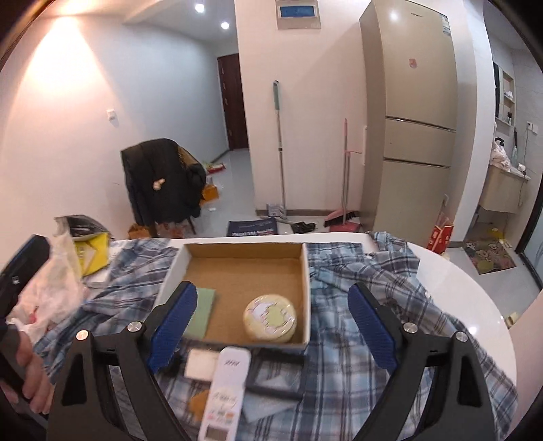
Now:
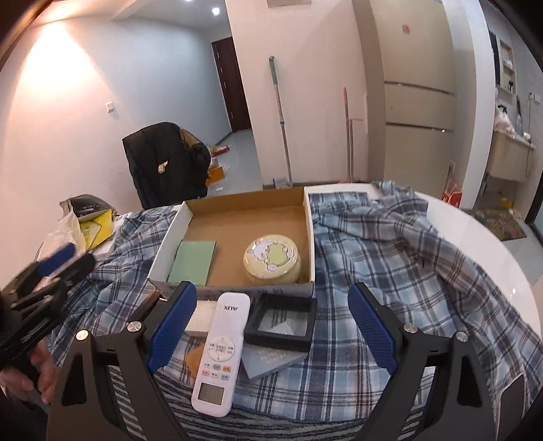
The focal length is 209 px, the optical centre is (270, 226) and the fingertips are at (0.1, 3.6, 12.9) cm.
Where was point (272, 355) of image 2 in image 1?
[269, 403]
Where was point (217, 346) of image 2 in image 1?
[220, 396]
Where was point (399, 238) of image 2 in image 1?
[388, 298]
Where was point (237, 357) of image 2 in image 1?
[239, 406]
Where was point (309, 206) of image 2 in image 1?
[306, 261]
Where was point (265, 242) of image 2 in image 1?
[265, 302]
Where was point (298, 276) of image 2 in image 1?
[293, 335]
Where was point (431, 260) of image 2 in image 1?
[416, 319]
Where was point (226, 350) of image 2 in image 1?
[229, 400]
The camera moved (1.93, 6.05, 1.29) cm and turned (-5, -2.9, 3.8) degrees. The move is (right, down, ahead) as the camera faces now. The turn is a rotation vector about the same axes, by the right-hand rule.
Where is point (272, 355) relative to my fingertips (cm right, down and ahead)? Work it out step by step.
In image 1: (269, 403)
Lens distortion: too large to triangulate
Depth ≈ 18.5 cm
Right of the camera ≈ 0.2 cm
Down from the camera ≈ 13.3 cm
Offset = (right, down, depth) − fingertips = (0.2, 13.3, 18.5) − (0.1, 3.6, 12.9) = (0.1, 9.7, 5.6) cm
If I closed now, would that point be between the fingertips? no
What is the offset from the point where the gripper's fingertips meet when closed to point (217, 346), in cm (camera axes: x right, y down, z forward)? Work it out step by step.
In image 1: (220, 396)
Lens distortion: too large to triangulate
Depth ≈ 18.4 cm
Right of the camera ≈ -5.5 cm
Down from the camera ≈ 12.3 cm
Offset = (right, down, depth) − fingertips = (-5.5, 12.3, 18.4) − (0.1, 3.6, 12.9) = (-5.6, 8.7, 5.5) cm
If I closed now, would that point be between the fingertips? no
